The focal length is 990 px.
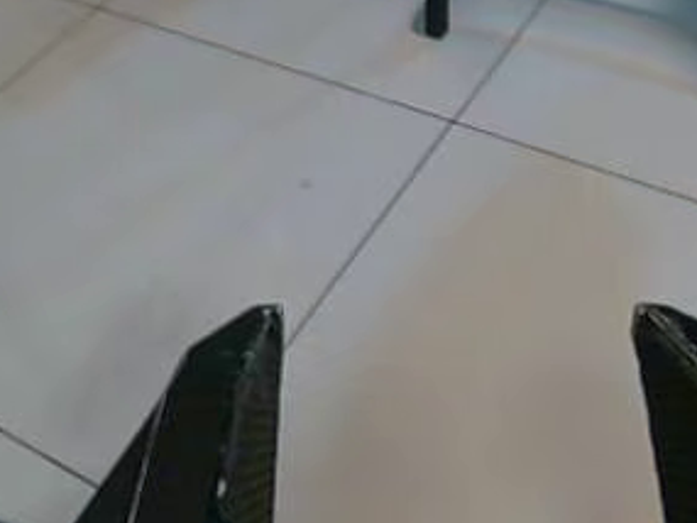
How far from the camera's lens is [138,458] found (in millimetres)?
83

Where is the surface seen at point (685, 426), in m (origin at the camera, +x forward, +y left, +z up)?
(0.094, -0.032, -0.015)

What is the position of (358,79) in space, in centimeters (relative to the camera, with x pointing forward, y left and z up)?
(120.1, -1.2, 22.2)

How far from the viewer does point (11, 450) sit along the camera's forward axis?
3.043 feet

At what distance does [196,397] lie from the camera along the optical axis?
3.50 inches

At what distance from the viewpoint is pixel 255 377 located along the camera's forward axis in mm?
95

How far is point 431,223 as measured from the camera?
3.429 feet

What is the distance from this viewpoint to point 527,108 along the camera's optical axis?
3.756ft

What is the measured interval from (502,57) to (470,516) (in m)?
0.590

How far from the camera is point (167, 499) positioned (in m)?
0.078

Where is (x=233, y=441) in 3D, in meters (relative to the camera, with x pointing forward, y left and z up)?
(0.084, 0.010, -0.015)

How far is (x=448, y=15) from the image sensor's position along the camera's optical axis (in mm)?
1267

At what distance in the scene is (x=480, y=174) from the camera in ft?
3.551
